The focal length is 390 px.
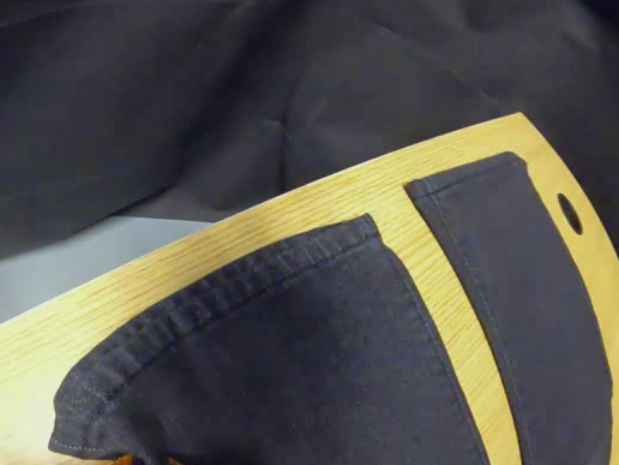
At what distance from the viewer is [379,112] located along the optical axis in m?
0.695

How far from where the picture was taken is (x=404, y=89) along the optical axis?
0.639m

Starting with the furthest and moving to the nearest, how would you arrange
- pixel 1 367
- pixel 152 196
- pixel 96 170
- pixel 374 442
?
pixel 152 196
pixel 96 170
pixel 374 442
pixel 1 367

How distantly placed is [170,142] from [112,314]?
2.066 ft

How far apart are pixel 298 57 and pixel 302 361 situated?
2.049ft

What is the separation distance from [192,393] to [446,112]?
0.663 metres

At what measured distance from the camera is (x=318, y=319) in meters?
0.188

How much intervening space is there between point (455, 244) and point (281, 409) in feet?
0.568

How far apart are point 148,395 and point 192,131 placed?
674 mm

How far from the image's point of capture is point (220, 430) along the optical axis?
0.144 metres

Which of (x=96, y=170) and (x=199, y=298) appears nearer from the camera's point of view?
(x=199, y=298)

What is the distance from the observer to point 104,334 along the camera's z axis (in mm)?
143

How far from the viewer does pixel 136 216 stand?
94.3 cm

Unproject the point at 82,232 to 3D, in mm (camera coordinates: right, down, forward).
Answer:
(-580, -18, 871)

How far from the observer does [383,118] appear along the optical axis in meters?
0.702

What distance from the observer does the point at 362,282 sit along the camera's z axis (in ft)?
0.687

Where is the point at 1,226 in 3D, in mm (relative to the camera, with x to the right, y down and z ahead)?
(-635, -47, 624)

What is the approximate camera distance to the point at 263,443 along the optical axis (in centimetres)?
15.0

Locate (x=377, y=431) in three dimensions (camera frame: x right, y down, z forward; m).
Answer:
(0.045, 0.112, 0.179)

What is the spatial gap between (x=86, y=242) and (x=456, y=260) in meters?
0.911

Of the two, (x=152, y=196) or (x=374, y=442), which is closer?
(x=374, y=442)

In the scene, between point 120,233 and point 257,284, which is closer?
point 257,284

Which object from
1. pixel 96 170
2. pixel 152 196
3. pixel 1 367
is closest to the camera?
pixel 1 367
